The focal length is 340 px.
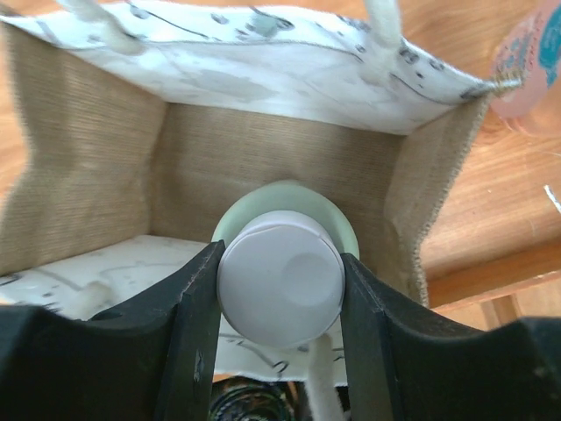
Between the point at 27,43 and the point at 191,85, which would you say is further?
the point at 191,85

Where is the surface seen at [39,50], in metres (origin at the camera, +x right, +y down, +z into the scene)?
(-0.112, -0.074, 0.154)

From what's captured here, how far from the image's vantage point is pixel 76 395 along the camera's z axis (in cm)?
4.6

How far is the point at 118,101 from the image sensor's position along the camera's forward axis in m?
0.212

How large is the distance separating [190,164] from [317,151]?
0.108 meters

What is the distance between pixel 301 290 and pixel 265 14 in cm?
10.1

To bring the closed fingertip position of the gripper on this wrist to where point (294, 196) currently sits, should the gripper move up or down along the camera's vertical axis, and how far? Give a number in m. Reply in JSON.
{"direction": "up", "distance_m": 0.026}

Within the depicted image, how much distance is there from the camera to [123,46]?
0.160 meters

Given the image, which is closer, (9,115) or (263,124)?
(263,124)

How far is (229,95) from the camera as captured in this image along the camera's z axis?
0.241m

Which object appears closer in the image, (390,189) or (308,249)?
(308,249)

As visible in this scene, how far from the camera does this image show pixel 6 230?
0.154m

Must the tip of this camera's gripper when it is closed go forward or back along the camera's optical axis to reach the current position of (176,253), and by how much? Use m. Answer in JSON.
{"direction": "forward", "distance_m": 0.104}

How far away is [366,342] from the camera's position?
0.297ft

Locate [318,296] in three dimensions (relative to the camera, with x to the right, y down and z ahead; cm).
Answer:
(1.1, 2.9, 12.1)

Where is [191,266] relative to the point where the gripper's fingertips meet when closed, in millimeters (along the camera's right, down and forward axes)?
(-31, -1, -33)

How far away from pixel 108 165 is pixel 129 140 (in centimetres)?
2.6

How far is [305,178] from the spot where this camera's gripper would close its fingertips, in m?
0.140

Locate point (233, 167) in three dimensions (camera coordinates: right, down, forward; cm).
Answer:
(-4.4, -3.8, 28.6)

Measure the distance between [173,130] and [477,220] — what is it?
25.8 cm

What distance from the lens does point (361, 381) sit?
0.315 ft

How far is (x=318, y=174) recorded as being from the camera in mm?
278

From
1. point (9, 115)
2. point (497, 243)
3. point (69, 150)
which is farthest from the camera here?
point (9, 115)

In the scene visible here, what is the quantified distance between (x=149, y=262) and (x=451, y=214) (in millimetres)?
229

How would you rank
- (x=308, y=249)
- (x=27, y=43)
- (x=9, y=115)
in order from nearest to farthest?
(x=308, y=249) < (x=27, y=43) < (x=9, y=115)

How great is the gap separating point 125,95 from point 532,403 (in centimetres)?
24.2

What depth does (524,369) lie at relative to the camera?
0.121 feet
